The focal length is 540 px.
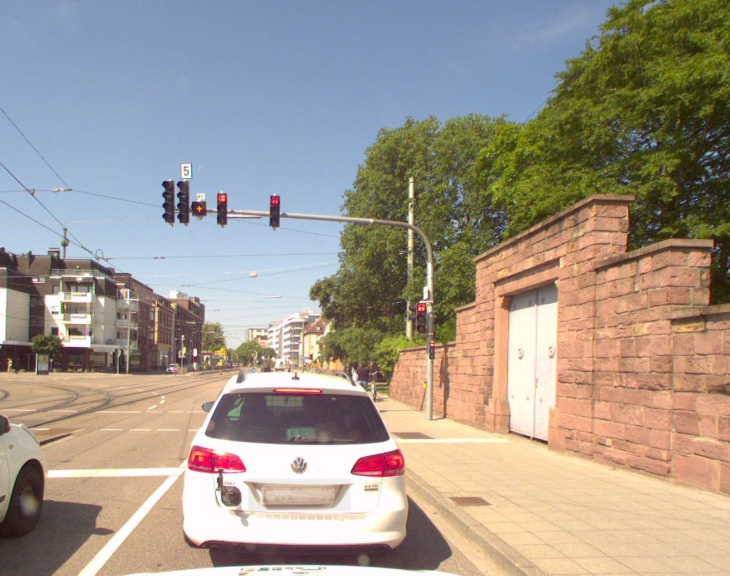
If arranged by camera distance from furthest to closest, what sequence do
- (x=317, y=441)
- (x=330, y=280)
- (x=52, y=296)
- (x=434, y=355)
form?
(x=52, y=296) > (x=330, y=280) > (x=434, y=355) > (x=317, y=441)

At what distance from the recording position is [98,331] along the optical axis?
6586 centimetres

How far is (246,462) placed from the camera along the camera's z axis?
12.2ft

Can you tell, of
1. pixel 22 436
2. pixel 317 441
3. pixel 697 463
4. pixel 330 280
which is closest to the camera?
pixel 317 441

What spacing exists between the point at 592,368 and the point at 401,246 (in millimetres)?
21362

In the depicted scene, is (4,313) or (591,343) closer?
(591,343)

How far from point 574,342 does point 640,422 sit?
1.83 meters

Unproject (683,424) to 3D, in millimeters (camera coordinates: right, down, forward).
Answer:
(3576, 1602, 6768)

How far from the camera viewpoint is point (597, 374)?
8.42 m

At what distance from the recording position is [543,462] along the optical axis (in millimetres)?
8001

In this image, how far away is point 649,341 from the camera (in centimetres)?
738

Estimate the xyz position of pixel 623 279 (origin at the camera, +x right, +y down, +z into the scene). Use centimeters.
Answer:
(336, -5, 803)

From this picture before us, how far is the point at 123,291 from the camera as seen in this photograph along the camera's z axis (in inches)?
2832

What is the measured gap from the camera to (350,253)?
25479 millimetres

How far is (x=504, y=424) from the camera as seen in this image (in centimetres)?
1172

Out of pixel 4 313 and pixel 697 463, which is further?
pixel 4 313

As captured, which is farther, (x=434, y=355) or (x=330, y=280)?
(x=330, y=280)

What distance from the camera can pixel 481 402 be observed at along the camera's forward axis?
12.5m

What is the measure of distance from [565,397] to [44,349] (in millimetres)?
65030

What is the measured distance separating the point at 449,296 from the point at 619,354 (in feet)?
48.4

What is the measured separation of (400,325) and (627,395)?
34.4 meters

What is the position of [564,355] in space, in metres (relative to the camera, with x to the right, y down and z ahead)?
(3.10, 1.12, 9.28)

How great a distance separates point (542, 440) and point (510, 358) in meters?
1.97
